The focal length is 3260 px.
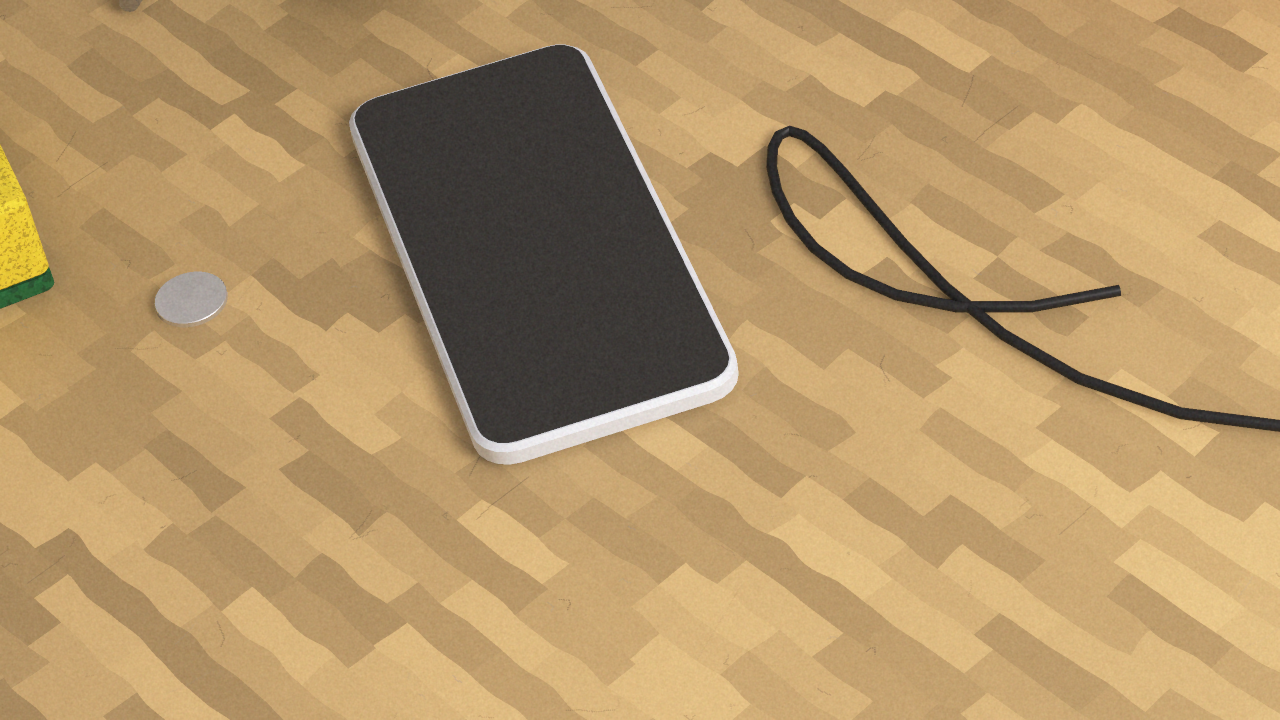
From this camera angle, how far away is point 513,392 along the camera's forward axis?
903mm

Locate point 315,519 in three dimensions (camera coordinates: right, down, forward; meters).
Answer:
(-0.089, 0.044, 0.890)

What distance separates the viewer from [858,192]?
3.120 feet

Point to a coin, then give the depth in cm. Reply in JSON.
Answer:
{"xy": [190, 299], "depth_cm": 95.3}

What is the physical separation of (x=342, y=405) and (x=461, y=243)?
0.063m

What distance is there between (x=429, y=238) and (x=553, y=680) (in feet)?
0.543

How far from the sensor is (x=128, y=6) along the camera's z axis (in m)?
1.049

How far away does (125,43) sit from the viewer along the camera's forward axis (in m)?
1.042

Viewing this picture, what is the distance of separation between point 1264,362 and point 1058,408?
0.058 metres

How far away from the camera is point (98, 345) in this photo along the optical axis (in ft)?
3.107

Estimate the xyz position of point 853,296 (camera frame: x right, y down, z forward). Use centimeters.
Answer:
(6.1, -1.8, 92.6)

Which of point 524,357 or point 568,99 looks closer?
point 524,357

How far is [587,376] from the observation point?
2.967 feet

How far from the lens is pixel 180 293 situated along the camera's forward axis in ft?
3.134

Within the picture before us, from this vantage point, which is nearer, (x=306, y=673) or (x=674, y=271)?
(x=306, y=673)

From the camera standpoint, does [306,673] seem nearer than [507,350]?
Yes

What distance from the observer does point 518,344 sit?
91.6cm

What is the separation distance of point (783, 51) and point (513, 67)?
0.083m
